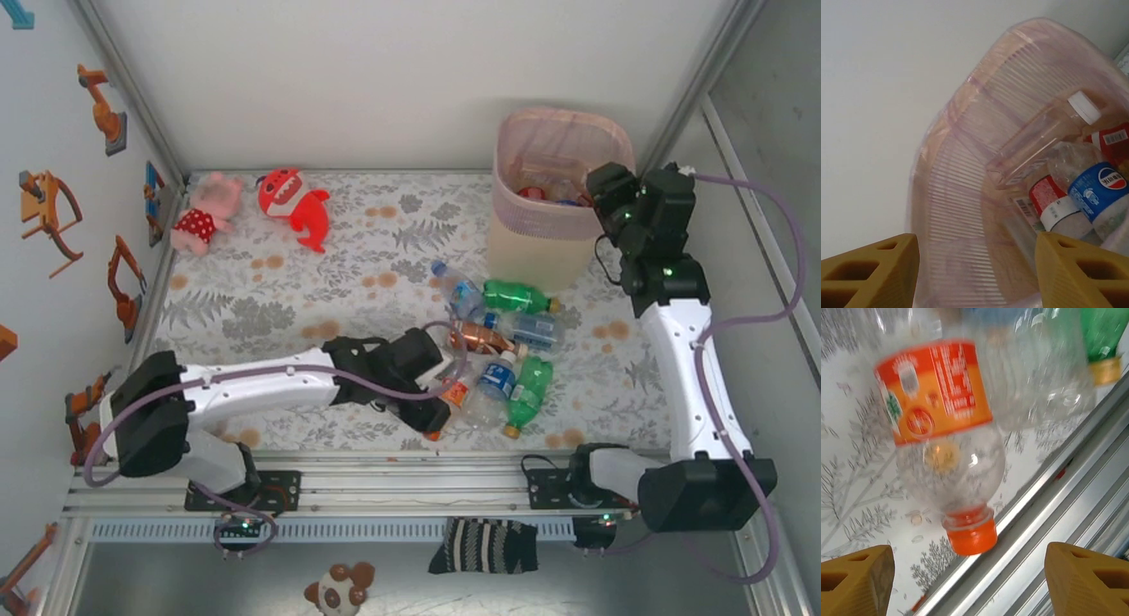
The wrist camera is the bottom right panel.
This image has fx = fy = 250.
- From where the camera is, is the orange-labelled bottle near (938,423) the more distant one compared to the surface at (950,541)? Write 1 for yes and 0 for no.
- 0
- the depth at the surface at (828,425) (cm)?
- 15.3 centimeters
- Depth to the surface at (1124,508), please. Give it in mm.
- 238 millimeters
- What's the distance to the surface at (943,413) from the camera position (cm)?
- 11.6 centimeters
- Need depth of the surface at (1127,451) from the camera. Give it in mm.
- 235 millimeters
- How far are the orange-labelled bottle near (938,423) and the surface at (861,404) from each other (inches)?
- 2.8 inches
